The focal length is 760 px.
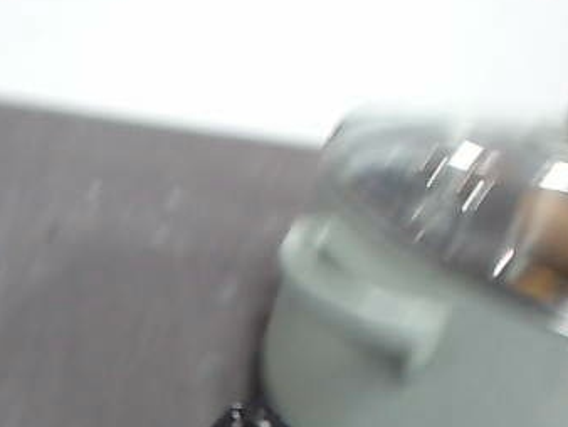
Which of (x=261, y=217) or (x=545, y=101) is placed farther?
(x=545, y=101)

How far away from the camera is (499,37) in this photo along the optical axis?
2.807ft

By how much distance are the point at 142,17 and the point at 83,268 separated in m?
0.359

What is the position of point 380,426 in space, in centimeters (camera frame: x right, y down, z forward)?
(3.7, 8.1, 28.8)

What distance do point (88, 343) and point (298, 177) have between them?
1.186 ft

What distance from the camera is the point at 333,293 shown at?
268mm

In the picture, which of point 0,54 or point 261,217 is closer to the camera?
point 261,217

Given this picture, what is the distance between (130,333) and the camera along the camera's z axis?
0.425 m

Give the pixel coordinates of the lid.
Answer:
[540,195]

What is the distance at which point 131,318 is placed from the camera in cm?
43.8

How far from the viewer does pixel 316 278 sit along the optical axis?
274 mm

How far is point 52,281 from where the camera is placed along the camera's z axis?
0.457 meters

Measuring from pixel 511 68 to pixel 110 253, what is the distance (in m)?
0.552

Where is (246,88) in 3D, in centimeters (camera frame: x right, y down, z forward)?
(-4.0, -13.2, 81.6)

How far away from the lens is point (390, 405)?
11.12 inches

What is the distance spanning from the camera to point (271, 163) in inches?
29.53

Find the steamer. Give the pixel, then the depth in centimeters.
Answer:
[473, 424], 26.6 centimeters

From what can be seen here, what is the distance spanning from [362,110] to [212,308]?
442 millimetres

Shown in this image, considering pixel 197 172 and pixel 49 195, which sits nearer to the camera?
pixel 49 195
